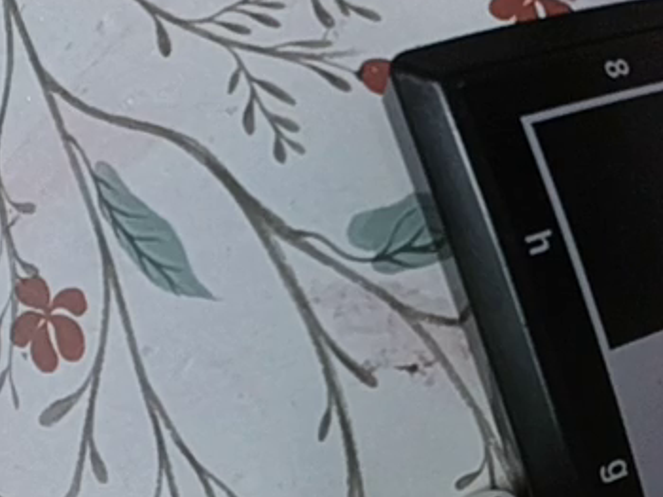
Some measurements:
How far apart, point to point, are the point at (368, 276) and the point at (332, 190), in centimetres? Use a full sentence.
Taking depth into account, the point at (368, 276) and the point at (332, 190) are 1.4 cm apart.
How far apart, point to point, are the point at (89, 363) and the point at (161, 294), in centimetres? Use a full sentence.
Taking depth into account, the point at (89, 363) and the point at (161, 294) are 1.6 cm apart.
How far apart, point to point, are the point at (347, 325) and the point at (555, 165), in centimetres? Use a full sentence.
Taking depth into account, the point at (347, 325) and the point at (555, 165) are 3.8 cm apart.
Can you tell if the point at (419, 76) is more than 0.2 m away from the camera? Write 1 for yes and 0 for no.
0
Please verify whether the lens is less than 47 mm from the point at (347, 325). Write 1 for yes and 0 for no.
0
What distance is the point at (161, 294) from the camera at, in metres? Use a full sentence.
The point at (161, 294) sits 0.098 m from the camera.
